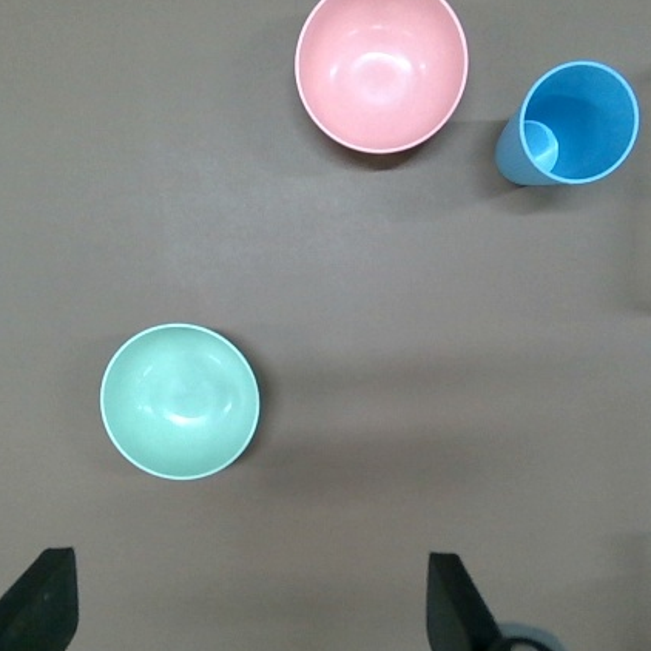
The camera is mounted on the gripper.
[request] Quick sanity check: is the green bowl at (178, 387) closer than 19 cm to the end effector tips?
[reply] no
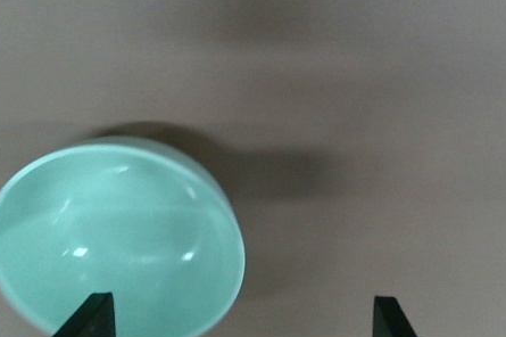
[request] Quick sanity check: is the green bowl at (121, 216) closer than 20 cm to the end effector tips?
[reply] yes
